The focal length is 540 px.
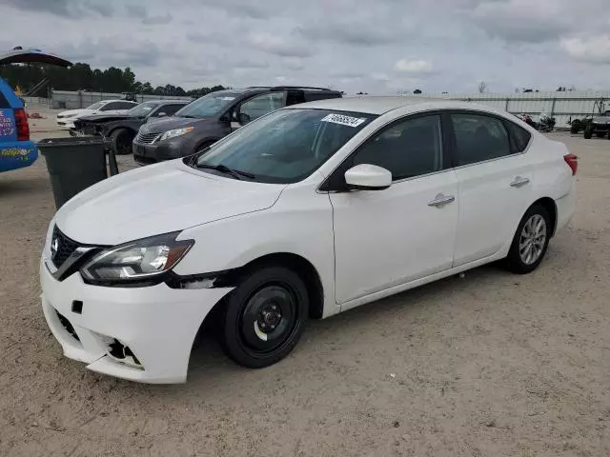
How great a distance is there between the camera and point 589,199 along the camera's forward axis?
8.73 meters

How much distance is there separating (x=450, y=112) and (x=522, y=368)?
2.02m

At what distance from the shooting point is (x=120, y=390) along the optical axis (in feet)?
10.1

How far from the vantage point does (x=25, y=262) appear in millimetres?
5148

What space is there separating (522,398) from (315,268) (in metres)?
1.40

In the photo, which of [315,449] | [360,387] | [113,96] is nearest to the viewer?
[315,449]

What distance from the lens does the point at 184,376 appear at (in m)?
2.87

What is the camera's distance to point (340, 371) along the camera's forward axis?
10.8ft

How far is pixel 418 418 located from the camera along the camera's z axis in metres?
2.85

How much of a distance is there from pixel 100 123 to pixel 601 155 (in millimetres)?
15702

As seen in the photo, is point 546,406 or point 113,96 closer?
point 546,406

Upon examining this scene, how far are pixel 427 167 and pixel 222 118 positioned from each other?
6045 mm

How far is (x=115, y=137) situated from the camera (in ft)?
44.9

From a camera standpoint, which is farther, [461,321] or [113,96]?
[113,96]

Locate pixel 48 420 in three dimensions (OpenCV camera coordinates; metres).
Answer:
(-1.33, 1.00, 2.78)

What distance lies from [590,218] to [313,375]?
5.73 m

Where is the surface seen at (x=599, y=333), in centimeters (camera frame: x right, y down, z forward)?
(212, 76, 386)

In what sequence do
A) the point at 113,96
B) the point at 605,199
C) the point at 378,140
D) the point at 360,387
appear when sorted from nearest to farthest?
the point at 360,387 < the point at 378,140 < the point at 605,199 < the point at 113,96

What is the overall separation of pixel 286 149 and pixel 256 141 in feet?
1.25

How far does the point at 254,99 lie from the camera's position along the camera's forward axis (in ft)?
31.7

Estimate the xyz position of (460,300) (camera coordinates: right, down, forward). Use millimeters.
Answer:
(1283, 593, 4410)

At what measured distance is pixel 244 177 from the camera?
354cm

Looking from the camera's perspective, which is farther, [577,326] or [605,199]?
[605,199]
